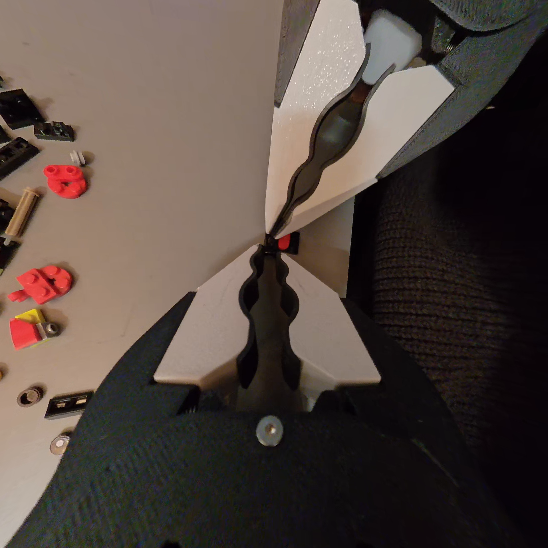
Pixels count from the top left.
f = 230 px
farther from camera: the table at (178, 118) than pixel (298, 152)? Yes
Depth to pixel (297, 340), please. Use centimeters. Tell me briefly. Seen from the camera, pixel (297, 340) lies at a depth of 7.6 cm.
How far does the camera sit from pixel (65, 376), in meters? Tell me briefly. Pixel (65, 376) has a depth from the camera of 0.110 m.
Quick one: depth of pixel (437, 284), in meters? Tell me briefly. The range from the camera to pixel (437, 284) is 0.127 m.
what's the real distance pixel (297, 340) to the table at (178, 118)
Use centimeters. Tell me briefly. Measured in 3D, the distance from pixel (297, 340) to the table at (178, 118) is 16.4 cm.
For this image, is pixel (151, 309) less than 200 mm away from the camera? Yes
